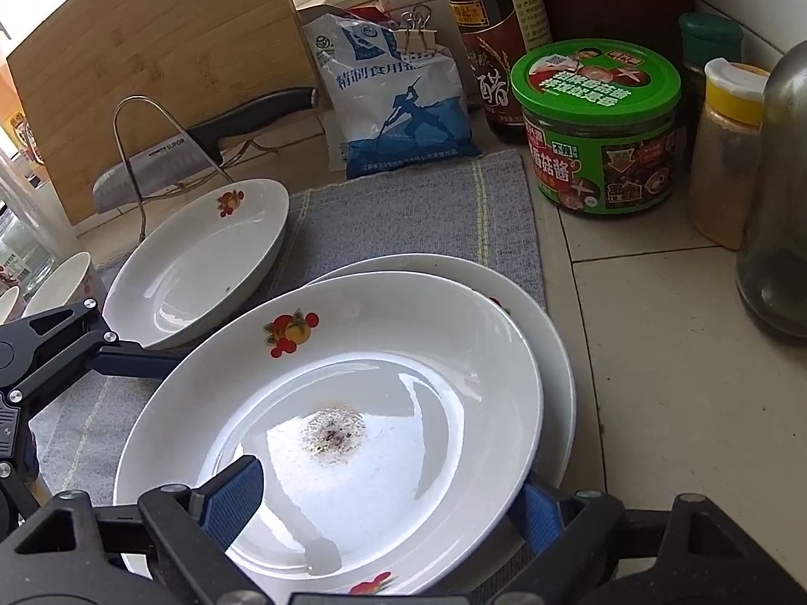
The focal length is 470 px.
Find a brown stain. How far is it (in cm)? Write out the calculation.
Location: (335, 417)
Edges: (322, 459), (339, 406)
Size in pixels = sqrt((339 - 322)^2 + (459 - 406)^2) = 56 px
Real size: about 2.4 cm
Distance from the camera = focal length * real size / size in pixels = 470 * 2.4 / 56 = 20.1 cm
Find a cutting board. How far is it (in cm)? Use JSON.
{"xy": [145, 50], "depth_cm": 34.7}
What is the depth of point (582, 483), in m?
0.176
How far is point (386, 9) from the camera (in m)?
0.348
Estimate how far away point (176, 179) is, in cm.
42.5
